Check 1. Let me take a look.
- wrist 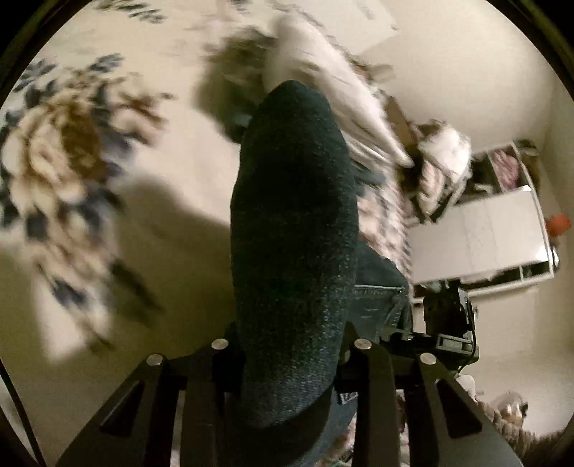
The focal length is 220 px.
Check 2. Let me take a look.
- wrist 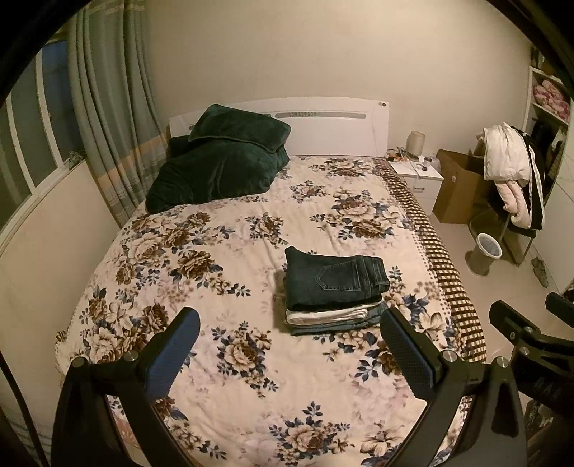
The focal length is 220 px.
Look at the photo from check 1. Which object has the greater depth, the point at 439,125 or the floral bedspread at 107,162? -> The point at 439,125
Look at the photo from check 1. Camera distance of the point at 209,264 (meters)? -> 0.205 meters
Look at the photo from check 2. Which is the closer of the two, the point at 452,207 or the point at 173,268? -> The point at 173,268
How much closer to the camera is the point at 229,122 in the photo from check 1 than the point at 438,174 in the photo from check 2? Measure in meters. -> 1.163 meters
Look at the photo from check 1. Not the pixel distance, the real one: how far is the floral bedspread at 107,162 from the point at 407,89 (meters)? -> 2.211 meters
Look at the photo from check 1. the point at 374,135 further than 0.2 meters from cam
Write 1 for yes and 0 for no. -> 1
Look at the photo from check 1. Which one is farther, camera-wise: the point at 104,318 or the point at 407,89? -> The point at 407,89
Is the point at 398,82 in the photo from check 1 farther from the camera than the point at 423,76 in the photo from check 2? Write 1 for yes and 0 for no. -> 1
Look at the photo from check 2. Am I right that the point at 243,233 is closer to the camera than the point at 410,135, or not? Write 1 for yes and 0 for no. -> 1
